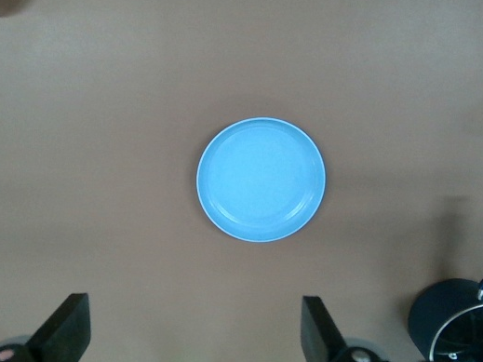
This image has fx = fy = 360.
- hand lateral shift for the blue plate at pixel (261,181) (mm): right: 76
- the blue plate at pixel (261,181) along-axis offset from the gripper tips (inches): 16.4
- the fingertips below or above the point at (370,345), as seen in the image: above
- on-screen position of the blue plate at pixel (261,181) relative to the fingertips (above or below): above
